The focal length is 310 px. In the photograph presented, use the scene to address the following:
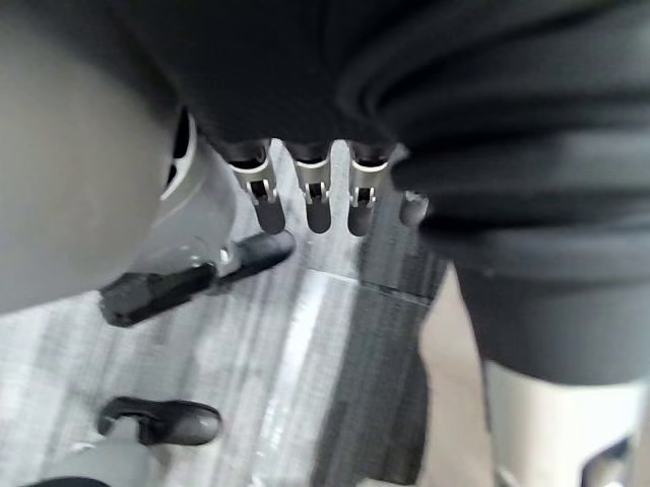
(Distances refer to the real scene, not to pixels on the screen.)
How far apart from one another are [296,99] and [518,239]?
0.056 meters

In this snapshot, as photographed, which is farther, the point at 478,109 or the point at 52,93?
the point at 52,93

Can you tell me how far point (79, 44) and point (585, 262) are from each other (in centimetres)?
12.2

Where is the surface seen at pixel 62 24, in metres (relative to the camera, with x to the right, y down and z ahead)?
(-0.064, -0.054, 0.071)

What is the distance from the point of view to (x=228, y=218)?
282 millimetres

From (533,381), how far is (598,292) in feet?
0.081

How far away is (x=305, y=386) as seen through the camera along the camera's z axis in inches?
22.74

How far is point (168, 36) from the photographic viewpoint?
0.197 feet

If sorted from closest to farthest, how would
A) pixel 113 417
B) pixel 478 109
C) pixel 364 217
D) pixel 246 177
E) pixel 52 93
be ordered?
pixel 478 109 < pixel 52 93 < pixel 246 177 < pixel 364 217 < pixel 113 417

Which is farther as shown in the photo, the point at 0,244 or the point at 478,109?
the point at 0,244

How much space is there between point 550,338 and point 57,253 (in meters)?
0.134

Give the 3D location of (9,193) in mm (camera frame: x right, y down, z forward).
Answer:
(-78, -14, 73)

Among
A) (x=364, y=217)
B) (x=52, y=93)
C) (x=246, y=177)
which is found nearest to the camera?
(x=52, y=93)

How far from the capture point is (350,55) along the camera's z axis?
56mm

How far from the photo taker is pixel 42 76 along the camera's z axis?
71 millimetres

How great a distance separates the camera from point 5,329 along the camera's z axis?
1.708 feet

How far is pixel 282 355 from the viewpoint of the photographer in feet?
1.891

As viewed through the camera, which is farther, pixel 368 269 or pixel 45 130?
pixel 368 269

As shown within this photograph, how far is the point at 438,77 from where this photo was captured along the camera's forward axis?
5.2cm

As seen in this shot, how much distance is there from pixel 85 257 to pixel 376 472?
65.1 centimetres

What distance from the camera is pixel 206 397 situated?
557mm

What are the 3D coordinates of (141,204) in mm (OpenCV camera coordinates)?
(-74, -19, 119)

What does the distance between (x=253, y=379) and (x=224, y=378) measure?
0.051m
